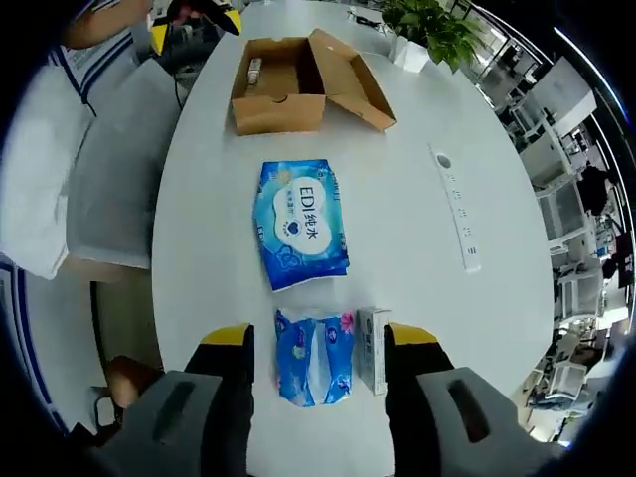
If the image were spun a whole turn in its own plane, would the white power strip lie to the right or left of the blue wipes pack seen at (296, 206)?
Right.
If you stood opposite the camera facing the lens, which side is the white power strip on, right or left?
Left.
